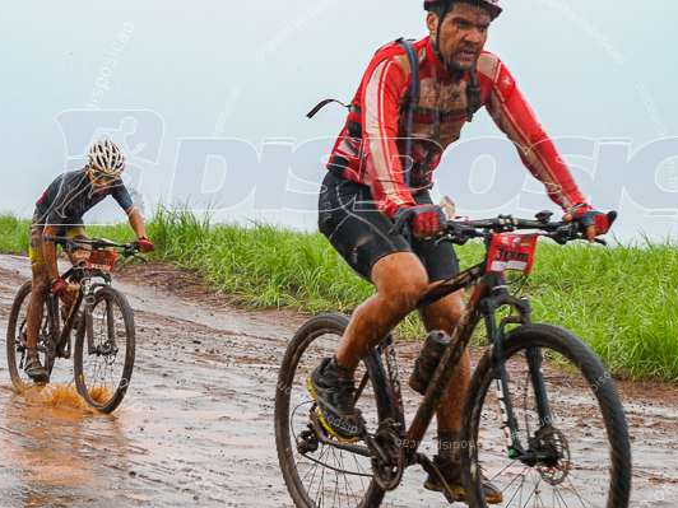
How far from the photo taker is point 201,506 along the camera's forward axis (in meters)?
5.01

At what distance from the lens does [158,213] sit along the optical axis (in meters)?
17.7

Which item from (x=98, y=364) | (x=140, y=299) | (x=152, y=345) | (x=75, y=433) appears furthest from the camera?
(x=140, y=299)

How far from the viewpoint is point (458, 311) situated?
169 inches

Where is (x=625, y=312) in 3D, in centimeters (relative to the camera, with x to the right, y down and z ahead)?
(308, 64, 1040)

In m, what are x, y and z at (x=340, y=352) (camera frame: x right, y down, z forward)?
(0.01, 0.45, 4.57)

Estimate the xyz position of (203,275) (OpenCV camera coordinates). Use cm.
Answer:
(-214, 34, 1601)

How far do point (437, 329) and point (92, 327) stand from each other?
516cm

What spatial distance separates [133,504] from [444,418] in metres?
1.74

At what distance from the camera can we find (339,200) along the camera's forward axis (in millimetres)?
4666

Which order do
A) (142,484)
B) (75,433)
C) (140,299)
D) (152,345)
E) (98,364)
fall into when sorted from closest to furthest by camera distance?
(142,484) < (75,433) < (98,364) < (152,345) < (140,299)

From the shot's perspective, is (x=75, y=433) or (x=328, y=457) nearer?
(x=328, y=457)

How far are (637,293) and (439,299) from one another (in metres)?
7.76

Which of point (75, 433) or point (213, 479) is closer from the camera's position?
point (213, 479)

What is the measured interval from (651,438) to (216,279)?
9839 mm

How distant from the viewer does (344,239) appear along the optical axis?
4569 millimetres

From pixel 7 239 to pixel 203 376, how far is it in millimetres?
15368

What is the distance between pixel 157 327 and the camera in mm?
12332

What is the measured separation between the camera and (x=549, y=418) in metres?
3.73

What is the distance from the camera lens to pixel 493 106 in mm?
4572

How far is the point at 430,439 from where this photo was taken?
6.47 meters

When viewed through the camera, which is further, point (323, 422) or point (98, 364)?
point (98, 364)

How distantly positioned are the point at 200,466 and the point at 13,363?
14.4 ft
